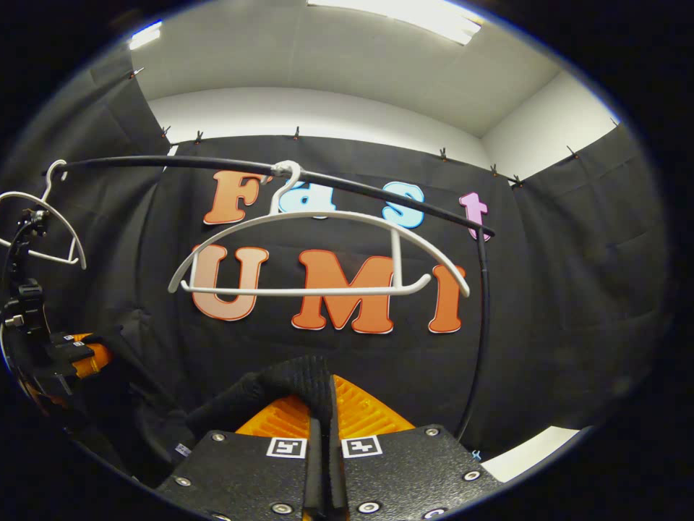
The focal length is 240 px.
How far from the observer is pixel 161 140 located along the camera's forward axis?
2.488 ft

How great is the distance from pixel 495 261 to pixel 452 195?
1.358 feet

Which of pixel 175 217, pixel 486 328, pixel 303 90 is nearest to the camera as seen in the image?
pixel 486 328

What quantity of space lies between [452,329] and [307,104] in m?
2.051

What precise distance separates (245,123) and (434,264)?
1664mm

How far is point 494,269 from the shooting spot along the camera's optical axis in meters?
0.949

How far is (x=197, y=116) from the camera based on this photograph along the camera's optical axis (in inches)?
48.35

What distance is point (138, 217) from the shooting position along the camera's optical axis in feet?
2.325

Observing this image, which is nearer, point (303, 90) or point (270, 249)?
point (270, 249)

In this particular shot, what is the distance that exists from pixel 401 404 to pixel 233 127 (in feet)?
6.915

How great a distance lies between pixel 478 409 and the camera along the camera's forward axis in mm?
761

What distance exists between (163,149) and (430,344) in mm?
1664

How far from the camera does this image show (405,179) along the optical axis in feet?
3.237

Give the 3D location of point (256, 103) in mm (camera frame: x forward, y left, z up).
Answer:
(1398, 684, 1489)

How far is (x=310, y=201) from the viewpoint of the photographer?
905 mm

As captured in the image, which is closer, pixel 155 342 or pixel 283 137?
pixel 155 342

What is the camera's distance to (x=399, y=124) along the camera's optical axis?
1.618 metres

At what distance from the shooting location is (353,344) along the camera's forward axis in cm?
77.5

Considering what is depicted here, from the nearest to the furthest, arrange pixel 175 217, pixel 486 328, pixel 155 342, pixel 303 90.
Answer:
pixel 486 328 < pixel 155 342 < pixel 175 217 < pixel 303 90

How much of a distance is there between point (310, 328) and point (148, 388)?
0.817 metres

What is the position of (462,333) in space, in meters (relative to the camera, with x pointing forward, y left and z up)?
(0.832, -0.484, -0.330)

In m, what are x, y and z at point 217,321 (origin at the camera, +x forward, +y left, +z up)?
(0.756, 0.485, -0.265)

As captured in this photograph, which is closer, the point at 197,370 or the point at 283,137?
the point at 197,370
